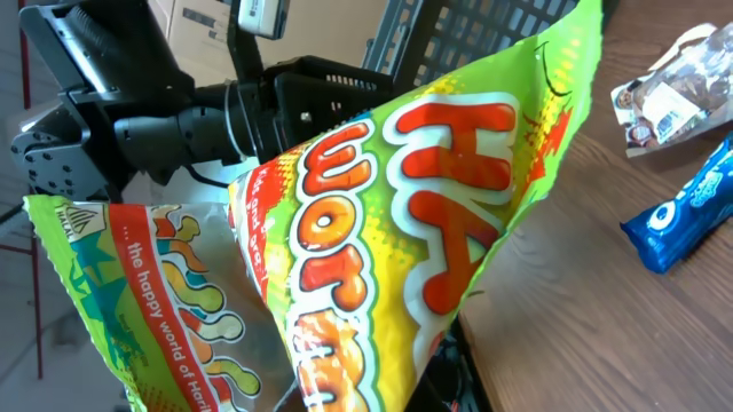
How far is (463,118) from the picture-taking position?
8.6 cm

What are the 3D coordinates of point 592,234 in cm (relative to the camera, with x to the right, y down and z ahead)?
(27.6, 3.6, 44.3)

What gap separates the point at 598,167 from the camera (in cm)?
46.5

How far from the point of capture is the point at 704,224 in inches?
12.38

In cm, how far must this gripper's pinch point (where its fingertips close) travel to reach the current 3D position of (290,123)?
15.9

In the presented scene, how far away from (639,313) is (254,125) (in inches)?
15.65

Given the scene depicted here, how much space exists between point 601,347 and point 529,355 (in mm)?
105

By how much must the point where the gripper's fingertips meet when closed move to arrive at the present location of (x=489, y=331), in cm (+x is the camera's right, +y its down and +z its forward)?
(19.4, 16.0, 47.3)

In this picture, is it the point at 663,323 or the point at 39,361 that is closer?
the point at 663,323

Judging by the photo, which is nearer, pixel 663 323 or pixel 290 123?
pixel 290 123

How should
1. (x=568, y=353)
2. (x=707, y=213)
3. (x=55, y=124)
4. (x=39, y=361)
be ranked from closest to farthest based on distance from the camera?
1. (x=55, y=124)
2. (x=707, y=213)
3. (x=568, y=353)
4. (x=39, y=361)

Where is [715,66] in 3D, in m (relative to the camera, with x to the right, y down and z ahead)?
(0.318, -0.124, 0.333)

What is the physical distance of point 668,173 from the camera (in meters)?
0.378

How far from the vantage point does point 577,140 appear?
0.515 m

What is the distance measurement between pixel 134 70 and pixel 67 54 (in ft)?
0.135

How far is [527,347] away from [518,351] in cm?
1.8

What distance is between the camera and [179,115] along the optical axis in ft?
0.865

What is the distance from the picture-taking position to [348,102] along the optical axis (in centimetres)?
23.4

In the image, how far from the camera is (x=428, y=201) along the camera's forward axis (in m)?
0.080

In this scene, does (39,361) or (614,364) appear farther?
(39,361)

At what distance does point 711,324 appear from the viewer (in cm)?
30.6

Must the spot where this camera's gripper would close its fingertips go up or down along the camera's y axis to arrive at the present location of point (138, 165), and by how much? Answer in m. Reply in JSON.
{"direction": "up", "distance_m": 0.065}

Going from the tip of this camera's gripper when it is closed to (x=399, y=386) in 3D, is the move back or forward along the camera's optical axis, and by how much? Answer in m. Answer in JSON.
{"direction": "back", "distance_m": 0.023}

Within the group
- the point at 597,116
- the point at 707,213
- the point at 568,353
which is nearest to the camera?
the point at 707,213

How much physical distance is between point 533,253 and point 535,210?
0.067 m

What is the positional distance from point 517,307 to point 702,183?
0.281 meters

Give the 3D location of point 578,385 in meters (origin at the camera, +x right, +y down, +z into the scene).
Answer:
(0.234, 0.196, 0.399)
